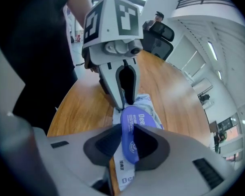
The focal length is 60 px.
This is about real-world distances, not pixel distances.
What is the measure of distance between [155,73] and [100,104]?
0.339 m

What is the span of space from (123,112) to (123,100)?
0.095 feet

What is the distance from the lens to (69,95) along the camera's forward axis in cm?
14.3

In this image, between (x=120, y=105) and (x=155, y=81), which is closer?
(x=120, y=105)

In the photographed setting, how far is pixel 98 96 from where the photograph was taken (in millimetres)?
165

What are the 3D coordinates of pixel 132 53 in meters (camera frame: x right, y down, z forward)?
(0.017, -0.080, 0.094)

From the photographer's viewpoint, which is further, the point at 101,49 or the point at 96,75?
the point at 96,75

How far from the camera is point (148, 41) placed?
58.5 cm

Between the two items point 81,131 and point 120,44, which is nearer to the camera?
point 120,44

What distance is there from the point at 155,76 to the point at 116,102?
0.300m

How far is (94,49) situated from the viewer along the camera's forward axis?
6.6 centimetres

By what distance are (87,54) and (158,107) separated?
0.235 metres

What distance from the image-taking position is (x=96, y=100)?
156 mm

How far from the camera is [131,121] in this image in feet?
0.422

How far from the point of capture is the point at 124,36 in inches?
2.37

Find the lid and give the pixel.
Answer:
[131,132]

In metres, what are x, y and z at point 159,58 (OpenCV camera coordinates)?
(0.448, -0.483, 0.597)

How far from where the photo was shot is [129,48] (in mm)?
84
